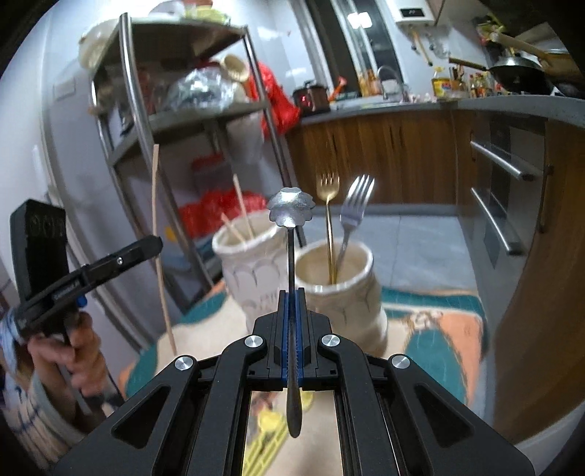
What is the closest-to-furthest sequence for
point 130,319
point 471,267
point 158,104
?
point 158,104 < point 130,319 < point 471,267

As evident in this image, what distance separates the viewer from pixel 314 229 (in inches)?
65.52

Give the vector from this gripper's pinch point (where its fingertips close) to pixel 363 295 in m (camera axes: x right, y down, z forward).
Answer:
(0.060, 0.009, 0.054)

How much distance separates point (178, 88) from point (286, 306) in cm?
68.3

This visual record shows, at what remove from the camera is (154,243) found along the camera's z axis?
0.16 m

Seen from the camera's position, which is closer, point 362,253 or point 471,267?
point 362,253

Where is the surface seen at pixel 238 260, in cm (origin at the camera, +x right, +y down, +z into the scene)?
(-5.1, 1.7, 20.8)

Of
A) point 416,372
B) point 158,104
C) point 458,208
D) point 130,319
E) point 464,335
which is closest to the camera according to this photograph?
point 416,372

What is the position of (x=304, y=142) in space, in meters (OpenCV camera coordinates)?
(0.085, -0.731, 1.545)

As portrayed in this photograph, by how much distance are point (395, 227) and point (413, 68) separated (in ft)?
4.55

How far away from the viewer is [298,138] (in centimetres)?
154.4

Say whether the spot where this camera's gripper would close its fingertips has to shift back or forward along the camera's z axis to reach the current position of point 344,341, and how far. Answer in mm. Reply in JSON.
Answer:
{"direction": "back", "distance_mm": 51}

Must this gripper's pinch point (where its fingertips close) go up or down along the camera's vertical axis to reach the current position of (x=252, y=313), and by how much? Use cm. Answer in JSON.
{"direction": "down", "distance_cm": 4.0}

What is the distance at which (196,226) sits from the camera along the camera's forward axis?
0.69 meters

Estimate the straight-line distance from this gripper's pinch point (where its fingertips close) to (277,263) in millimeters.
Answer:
89

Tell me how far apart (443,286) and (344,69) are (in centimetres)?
199.1

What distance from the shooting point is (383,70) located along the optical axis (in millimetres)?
1422

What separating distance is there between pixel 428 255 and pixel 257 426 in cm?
120.6

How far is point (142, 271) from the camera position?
2.441 ft

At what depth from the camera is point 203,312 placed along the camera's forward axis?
1.190ft

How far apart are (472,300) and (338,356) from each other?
0.29 meters

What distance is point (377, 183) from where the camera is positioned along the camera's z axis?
1469 millimetres

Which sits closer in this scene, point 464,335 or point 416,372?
point 416,372

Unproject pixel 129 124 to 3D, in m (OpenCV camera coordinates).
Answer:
(-0.418, -0.302, 0.405)

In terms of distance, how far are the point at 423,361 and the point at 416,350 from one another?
0.02 m

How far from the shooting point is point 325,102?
147.3 cm

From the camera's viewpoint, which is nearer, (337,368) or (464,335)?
(337,368)
